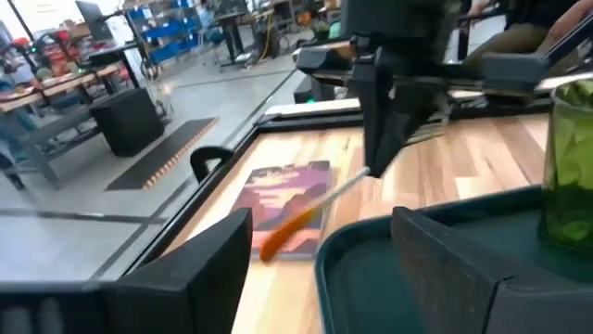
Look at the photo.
Is the translucent green cup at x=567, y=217 at a distance of less than 20 cm from the tips of the gripper fingers? True or false?
False

